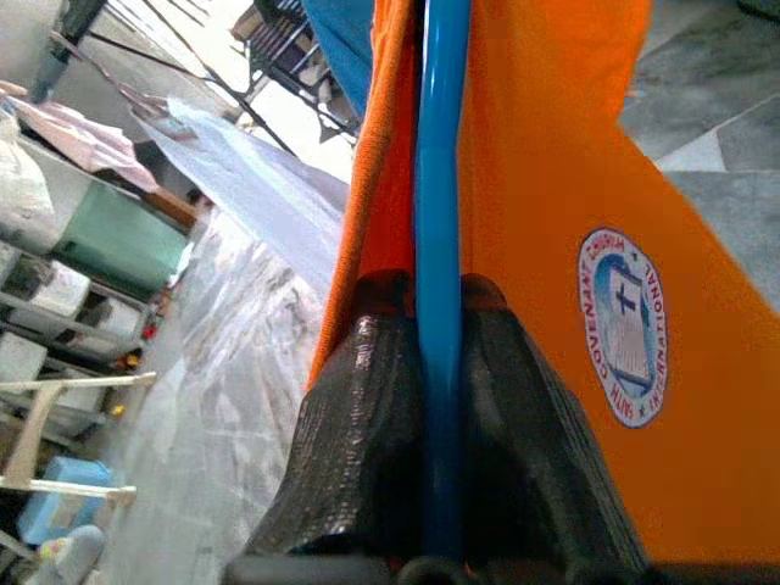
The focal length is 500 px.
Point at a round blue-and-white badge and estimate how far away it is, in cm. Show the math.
Position in the image: (624, 327)
Edge pixels: (614, 230), (635, 428)
Span in pixels = √((635 − 614)² + (428 − 230)²) = 199 px
Physical span ≈ 6.7 cm
Depth = focal length × physical span / span in pixels = 500 × 6.7 / 199 = 16.8 cm
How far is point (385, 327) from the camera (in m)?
0.07
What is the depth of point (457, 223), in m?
0.08
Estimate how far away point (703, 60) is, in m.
0.95
